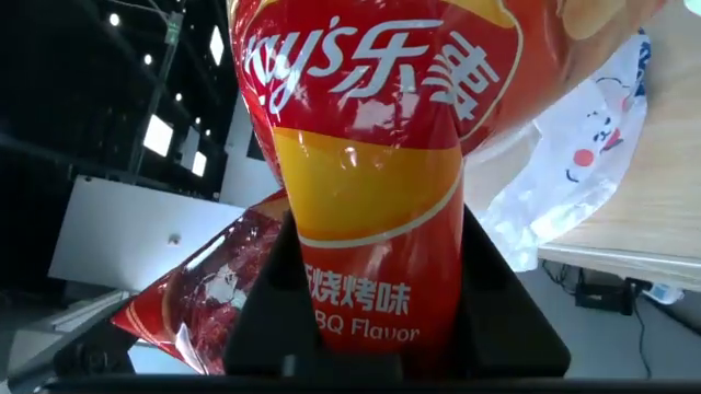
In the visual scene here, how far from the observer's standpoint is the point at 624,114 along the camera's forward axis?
26.4 centimetres

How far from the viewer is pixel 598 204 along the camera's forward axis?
0.271m

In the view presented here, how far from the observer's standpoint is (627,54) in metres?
0.267

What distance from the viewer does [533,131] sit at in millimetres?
259

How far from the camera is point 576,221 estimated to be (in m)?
0.286

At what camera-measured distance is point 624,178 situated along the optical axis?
25.6 centimetres

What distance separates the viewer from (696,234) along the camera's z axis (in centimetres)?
20.6

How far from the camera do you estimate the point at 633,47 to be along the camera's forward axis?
266 millimetres

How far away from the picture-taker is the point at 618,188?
25.9 cm
